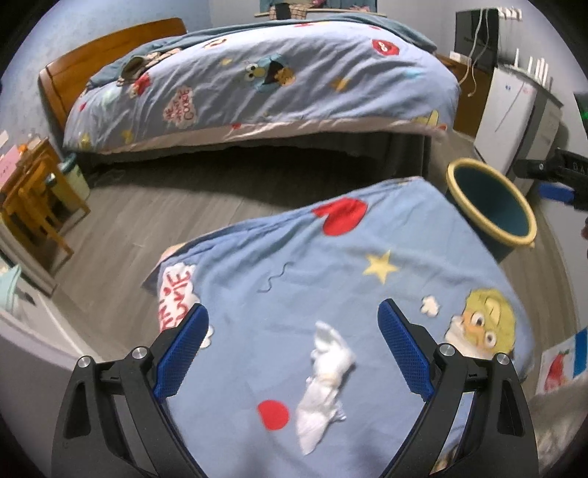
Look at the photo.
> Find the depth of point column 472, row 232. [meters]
0.31 m
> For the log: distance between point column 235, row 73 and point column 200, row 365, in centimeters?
70 cm
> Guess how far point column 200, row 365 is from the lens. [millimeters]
222 mm
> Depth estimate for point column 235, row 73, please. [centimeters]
51 cm
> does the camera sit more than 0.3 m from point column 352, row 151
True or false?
True
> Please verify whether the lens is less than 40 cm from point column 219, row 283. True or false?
True
